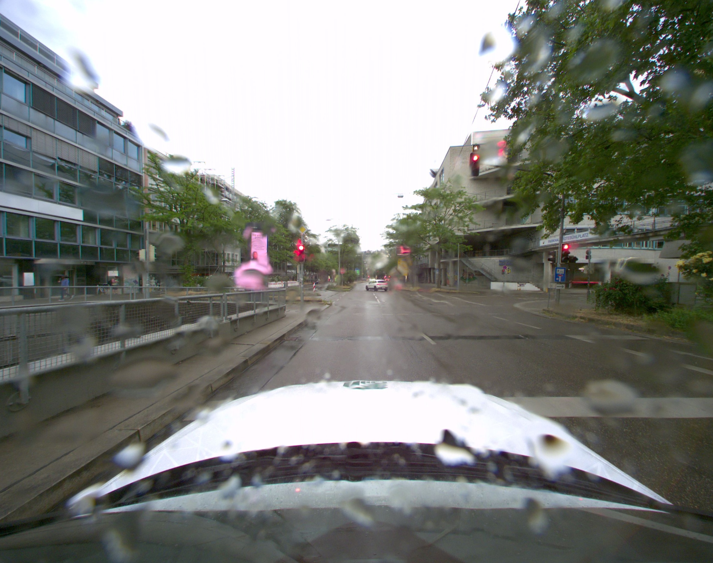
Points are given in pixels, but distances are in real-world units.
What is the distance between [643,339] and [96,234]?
35.2 m

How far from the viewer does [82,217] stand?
22.1 m

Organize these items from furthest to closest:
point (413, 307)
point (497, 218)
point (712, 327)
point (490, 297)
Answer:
1. point (497, 218)
2. point (490, 297)
3. point (413, 307)
4. point (712, 327)

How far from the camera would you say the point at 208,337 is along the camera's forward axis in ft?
18.1

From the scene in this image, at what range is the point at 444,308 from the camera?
49.6 feet

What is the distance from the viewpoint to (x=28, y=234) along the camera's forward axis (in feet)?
62.3

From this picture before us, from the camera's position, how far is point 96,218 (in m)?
23.5

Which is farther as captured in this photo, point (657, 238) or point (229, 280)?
point (229, 280)

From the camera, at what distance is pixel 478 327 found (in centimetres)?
861

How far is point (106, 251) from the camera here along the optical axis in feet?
79.9

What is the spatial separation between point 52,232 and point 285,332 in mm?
31949

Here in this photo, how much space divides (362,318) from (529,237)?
1482 inches

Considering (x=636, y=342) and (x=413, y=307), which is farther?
(x=413, y=307)

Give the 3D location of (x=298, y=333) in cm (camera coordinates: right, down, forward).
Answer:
(-188, 158, 802)

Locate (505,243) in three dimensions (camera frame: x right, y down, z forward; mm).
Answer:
(25088, -6152, 46374)

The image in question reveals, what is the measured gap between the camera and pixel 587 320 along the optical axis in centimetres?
969

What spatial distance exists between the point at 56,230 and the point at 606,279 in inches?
1616

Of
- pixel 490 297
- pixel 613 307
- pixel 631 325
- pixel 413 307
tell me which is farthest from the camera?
pixel 490 297

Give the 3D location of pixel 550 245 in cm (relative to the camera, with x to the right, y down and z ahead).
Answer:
(2021, -358, 2850)

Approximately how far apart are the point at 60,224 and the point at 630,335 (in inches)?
1332

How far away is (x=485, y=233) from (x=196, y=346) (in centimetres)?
4364

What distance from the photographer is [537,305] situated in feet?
52.7

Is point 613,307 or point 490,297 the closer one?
point 613,307
